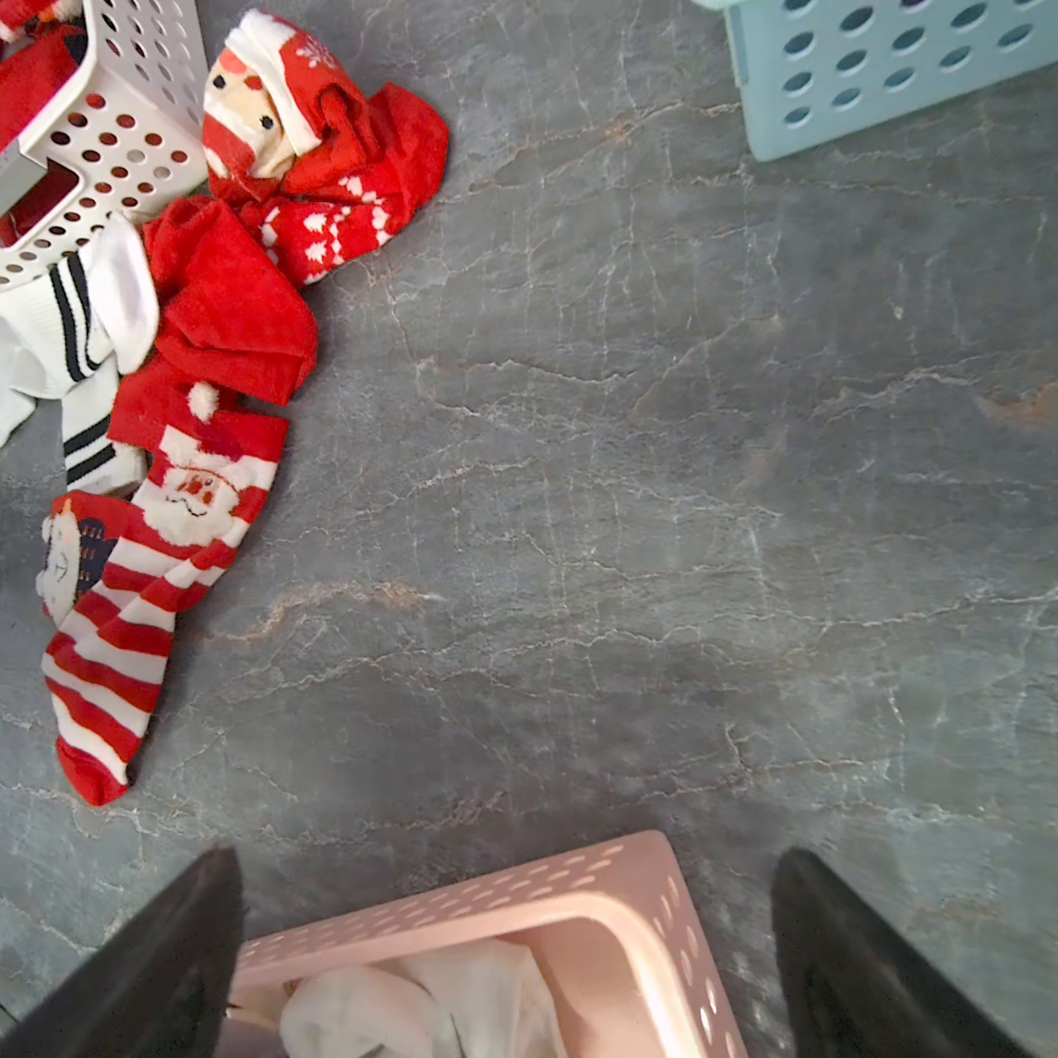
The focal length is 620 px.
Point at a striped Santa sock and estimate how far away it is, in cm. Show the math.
Location: (215, 448)
Endpoints: (63, 767), (216, 390)
Size in the image = √((216 − 63)² + (767 − 390)²) = 407 px
Real size ≈ 22.3 cm
Depth = focal length × real size ÷ size in the image = 620 × 22.3 ÷ 407 = 34.0 cm
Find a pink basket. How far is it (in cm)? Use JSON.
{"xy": [597, 906], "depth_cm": 15.5}
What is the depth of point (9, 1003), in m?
0.384
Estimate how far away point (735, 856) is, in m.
0.218
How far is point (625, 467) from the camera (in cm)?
24.7
